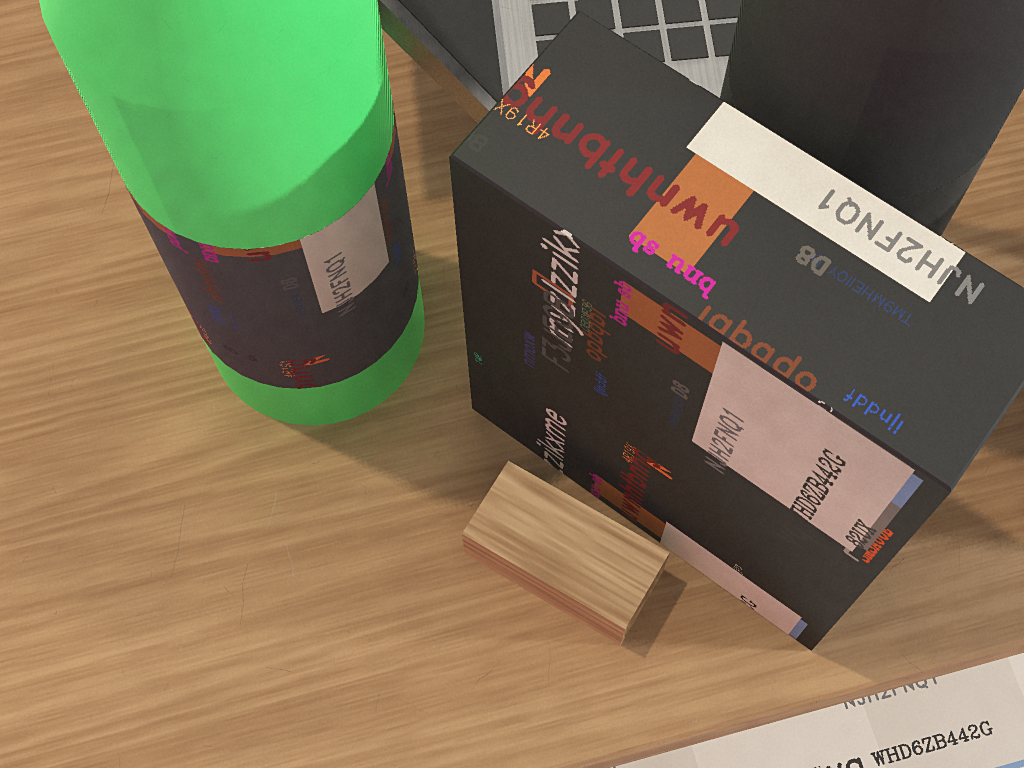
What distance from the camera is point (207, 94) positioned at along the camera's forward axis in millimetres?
376

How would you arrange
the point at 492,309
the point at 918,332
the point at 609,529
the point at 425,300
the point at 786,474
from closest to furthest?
the point at 918,332, the point at 786,474, the point at 492,309, the point at 609,529, the point at 425,300

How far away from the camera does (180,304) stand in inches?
24.22

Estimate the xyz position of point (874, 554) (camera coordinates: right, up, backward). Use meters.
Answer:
(0.108, -0.051, -0.443)

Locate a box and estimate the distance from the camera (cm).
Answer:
[720, 328], 39.3 cm

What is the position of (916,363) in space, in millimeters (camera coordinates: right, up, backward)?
(105, 5, -389)

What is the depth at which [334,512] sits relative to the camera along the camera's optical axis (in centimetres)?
58.2

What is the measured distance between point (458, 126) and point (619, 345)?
23.3 centimetres

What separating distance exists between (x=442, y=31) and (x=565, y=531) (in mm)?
199

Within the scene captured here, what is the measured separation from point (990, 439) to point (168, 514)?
32.5cm

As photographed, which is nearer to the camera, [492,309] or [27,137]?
[492,309]

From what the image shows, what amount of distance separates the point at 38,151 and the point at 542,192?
0.320 metres

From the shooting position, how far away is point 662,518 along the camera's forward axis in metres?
0.549

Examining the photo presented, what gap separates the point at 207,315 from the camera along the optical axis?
0.515 meters

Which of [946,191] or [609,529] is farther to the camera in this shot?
[609,529]

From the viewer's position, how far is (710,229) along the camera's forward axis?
1.324ft

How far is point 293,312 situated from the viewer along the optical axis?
0.495m

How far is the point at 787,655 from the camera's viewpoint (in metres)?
0.560
